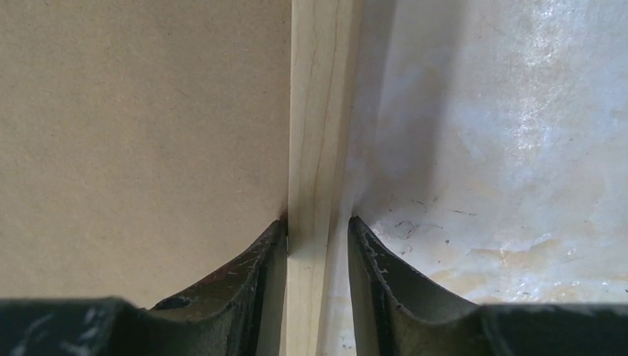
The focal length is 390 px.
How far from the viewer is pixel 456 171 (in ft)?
0.41

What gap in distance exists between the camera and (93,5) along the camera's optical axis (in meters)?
0.12

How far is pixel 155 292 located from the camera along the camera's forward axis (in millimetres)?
213

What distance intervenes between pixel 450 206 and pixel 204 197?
0.10m

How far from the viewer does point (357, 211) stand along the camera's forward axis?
14.6 centimetres

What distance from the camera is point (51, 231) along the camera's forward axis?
206 millimetres

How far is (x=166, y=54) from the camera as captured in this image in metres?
0.12

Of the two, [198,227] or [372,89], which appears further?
[198,227]

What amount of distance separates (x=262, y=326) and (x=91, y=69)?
0.11 metres

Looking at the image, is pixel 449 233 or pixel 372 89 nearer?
pixel 372 89

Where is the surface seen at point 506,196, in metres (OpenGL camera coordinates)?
(0.063, -0.006, -0.124)

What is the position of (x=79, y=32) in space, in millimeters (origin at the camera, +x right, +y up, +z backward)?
(-78, 48, -130)

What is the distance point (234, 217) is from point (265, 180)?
0.03 metres

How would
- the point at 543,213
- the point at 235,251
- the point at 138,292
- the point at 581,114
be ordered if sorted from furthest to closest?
the point at 138,292, the point at 235,251, the point at 543,213, the point at 581,114

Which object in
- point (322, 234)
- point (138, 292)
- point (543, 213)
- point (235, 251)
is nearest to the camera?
point (543, 213)

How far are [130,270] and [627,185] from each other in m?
0.22

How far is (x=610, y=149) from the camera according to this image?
10.5 cm

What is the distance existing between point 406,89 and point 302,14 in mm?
36

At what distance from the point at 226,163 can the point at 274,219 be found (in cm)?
2.9

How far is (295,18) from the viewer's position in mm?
106

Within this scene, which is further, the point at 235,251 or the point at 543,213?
the point at 235,251

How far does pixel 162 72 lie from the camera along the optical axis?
5.07 inches

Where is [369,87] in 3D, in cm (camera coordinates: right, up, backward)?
(1.7, 2.7, -11.6)
